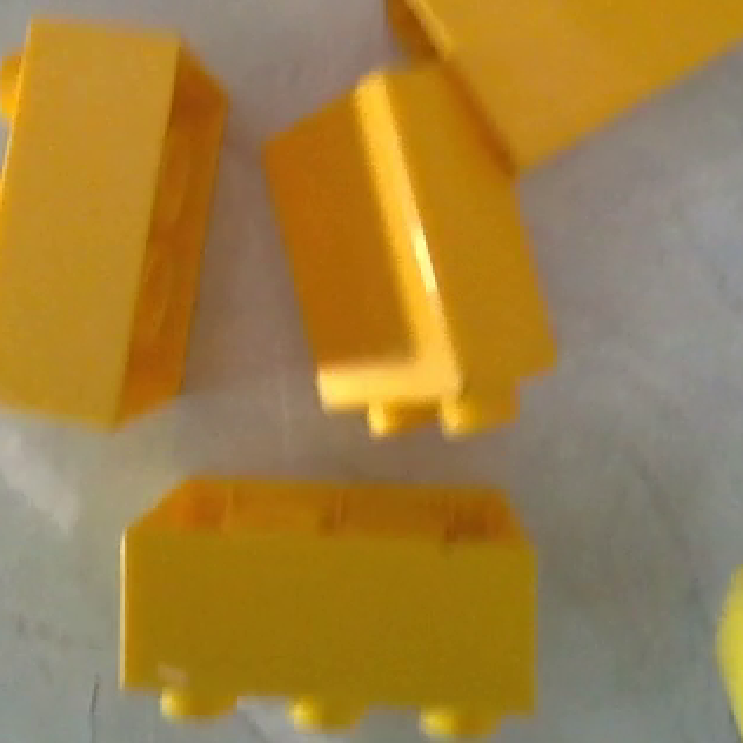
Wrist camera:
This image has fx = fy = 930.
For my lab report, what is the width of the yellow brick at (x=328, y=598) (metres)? 0.032 m
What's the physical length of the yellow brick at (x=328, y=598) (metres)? 0.047 m
